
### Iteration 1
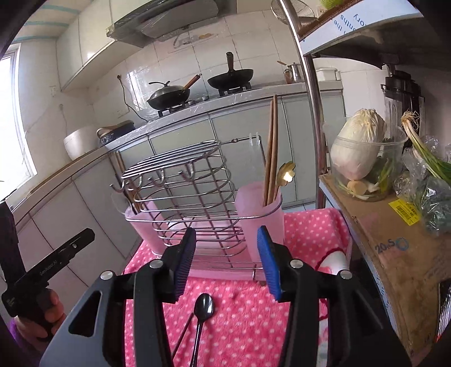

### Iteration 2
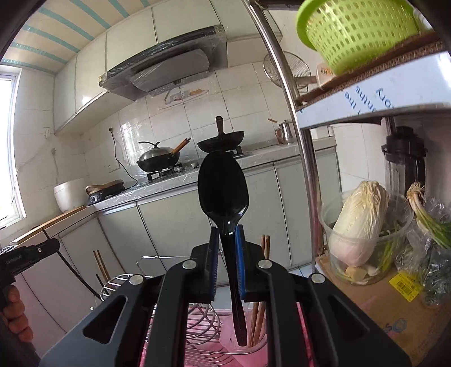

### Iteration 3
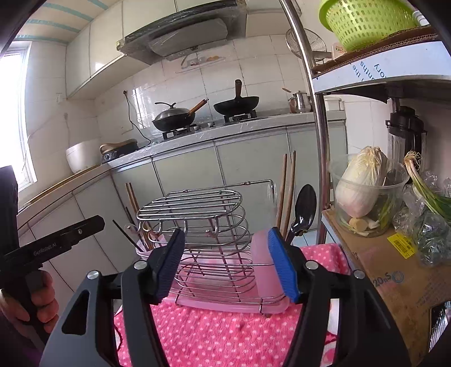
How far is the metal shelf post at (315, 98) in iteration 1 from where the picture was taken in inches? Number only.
14.8
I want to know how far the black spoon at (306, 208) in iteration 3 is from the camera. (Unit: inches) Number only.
6.7
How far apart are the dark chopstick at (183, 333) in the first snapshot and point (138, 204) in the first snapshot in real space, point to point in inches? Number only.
9.9
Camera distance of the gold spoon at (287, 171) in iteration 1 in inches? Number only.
6.9
